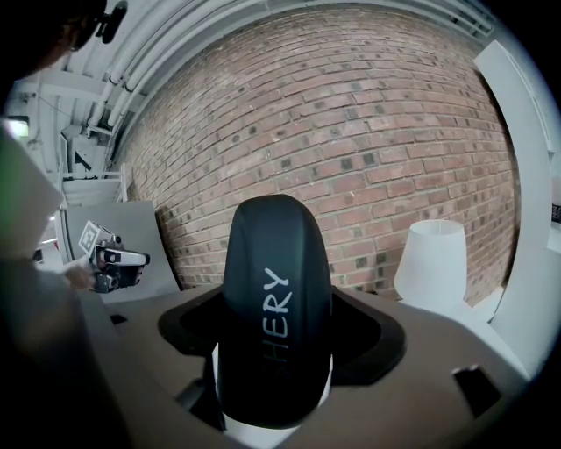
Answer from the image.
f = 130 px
Check whether the distance from the camera to the surface at x=389, y=212 exceeds 6.5 inches. -> yes
So which is further, the surface at x=385, y=183 or the surface at x=223, y=123? -> the surface at x=223, y=123
Figure out whether the surface at x=211, y=220 or the surface at x=275, y=106 is nearer the camera. -> the surface at x=275, y=106
In this image, is the surface at x=337, y=264 over 30 inches away from the camera? -> no
